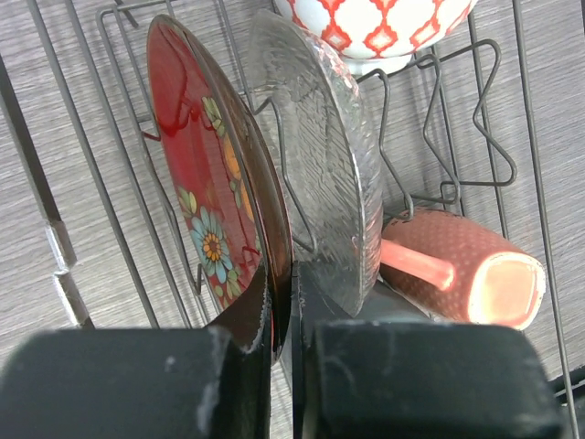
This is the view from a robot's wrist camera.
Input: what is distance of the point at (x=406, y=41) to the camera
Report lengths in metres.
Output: 0.163 m from the camera.
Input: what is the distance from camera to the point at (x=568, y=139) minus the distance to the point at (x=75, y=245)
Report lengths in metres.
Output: I'd say 0.066 m.
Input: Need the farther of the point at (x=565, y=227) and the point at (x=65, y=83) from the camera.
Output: That would be the point at (x=565, y=227).
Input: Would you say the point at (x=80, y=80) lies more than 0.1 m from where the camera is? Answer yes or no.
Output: Yes
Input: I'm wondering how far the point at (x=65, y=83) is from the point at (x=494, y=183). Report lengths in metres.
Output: Roughly 0.320 m.
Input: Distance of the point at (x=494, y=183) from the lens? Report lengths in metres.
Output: Somewhere near 0.292 m.
